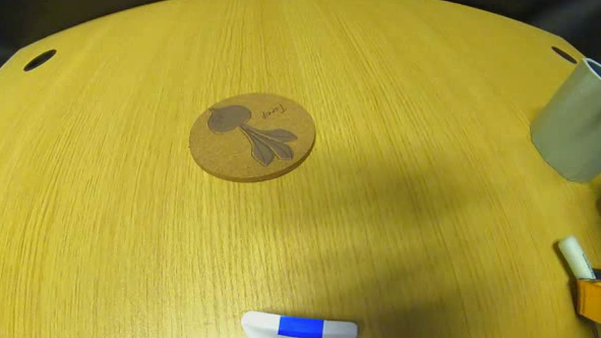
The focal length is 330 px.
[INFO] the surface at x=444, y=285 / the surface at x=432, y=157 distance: 4 inches
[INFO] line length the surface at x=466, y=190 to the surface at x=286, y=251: 5 inches
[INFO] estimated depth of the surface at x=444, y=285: 6 inches
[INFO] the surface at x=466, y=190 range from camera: 8 inches
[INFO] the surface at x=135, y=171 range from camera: 8 inches
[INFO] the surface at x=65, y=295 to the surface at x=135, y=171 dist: 4 inches
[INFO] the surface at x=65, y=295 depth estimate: 6 inches
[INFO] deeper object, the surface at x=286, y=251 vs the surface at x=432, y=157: the surface at x=432, y=157
